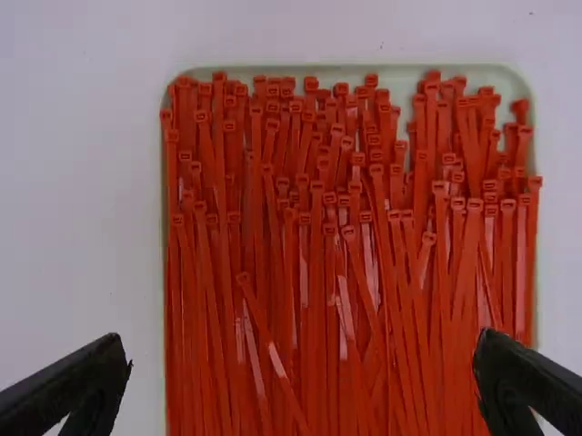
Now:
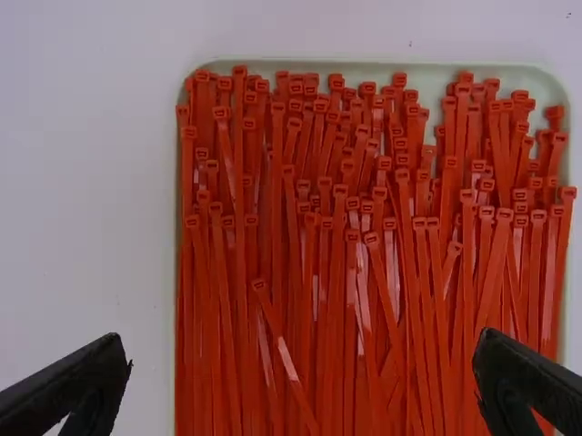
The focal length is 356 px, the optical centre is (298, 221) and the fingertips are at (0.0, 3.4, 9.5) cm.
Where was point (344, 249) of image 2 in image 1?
[322, 242]
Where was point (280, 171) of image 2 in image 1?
[260, 170]
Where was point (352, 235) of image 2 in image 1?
[330, 229]
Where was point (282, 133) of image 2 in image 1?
[261, 134]
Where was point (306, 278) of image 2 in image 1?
[288, 270]
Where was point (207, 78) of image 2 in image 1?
[188, 84]
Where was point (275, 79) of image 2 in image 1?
[253, 83]
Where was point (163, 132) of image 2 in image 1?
[148, 136]
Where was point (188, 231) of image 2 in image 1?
[174, 229]
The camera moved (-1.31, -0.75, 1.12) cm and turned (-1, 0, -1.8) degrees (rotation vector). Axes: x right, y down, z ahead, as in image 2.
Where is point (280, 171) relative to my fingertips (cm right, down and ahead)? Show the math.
Match in image 1: (260, 170)
Lens distortion: small
Corrected for the turn = (260, 170) rotated by (1, 0, 1.8) degrees = (262, 162)
Shift in x = 262 - 280 = -18 px
Pixels from centre = 262 - 298 = -36 px
Depth = (focal length * move right - pixels from centre * move ahead) / shift = (356 * (-1.31) - (-36) * 1.12) / (-18) = (-466.36 - (-40.32)) / (-18) = -426.04 / (-18) = 23.7 cm
Right of the camera = (x - centre x) * depth / focal length = (280 - 298) * 23.7 / 356 = -1.2 cm
Down from the camera = (y - centre y) * depth / focal length = (171 - 221) * 23.7 / 356 = -3.3 cm
From the fingertips = (right, down, depth) - fingertips = (-1.2, -3.3, 23.7) - (0.0, 3.4, 9.5) = (-1.2, -6.7, 14.2) cm
Would the fingertips close on that exact spot? no
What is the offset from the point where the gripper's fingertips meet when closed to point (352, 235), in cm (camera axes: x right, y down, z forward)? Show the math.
Match in image 1: (330, 229)
Lens distortion: small
Corrected for the turn = (330, 229) rotated by (1, 0, 1.8) degrees = (330, 224)
Shift in x = 330 - 352 = -22 px
Pixels from centre = 330 - 298 = 32 px
Depth = (focal length * move right - pixels from centre * move ahead) / shift = (356 * (-1.31) - 32 * 1.12) / (-22) = (-466.36 - 35.84) / (-22) = -502.2 / (-22) = 22.8 cm
Right of the camera = (x - centre x) * depth / focal length = (352 - 298) * 22.8 / 356 = 3.5 cm
Down from the camera = (y - centre y) * depth / focal length = (235 - 221) * 22.8 / 356 = 0.9 cm
From the fingertips = (right, down, depth) - fingertips = (3.5, 0.9, 22.8) - (0.0, 3.4, 9.5) = (3.5, -2.5, 13.3) cm
Would the fingertips close on that exact spot? no
